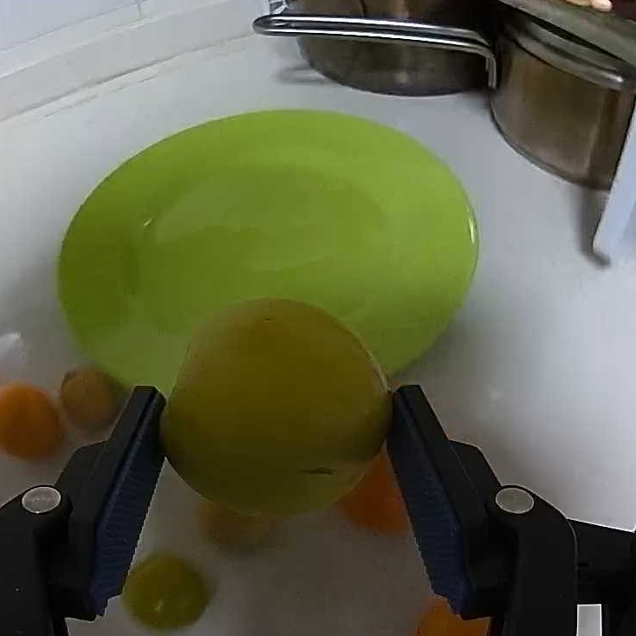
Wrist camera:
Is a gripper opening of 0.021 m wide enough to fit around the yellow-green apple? No.
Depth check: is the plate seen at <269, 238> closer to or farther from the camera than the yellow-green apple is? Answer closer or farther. Farther.
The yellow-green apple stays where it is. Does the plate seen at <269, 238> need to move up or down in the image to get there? Down.
